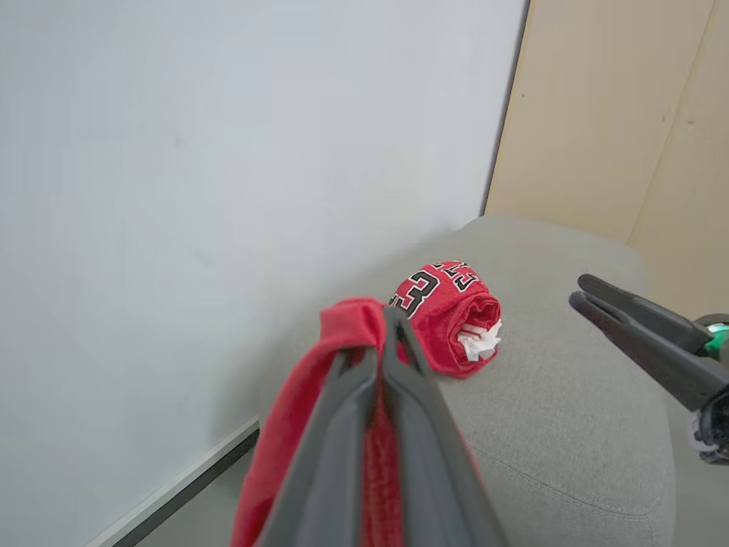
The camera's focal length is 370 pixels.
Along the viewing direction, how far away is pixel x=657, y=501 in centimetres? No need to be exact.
37 centimeters

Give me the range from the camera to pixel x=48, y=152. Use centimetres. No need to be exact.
35 centimeters

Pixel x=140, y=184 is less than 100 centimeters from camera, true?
Yes

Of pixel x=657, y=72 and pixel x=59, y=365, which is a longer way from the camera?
Pixel x=657, y=72

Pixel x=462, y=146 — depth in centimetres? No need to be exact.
126 centimeters

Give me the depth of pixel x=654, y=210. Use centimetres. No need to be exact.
132 centimeters

